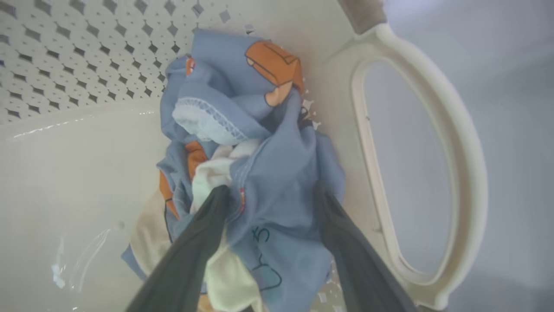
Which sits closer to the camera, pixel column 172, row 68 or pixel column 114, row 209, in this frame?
Pixel column 172, row 68.
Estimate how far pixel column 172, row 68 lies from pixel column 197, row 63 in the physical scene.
4.6cm.
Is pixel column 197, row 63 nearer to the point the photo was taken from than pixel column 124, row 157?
Yes.
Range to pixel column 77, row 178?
17.0cm.
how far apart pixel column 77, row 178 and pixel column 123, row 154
4.0cm.
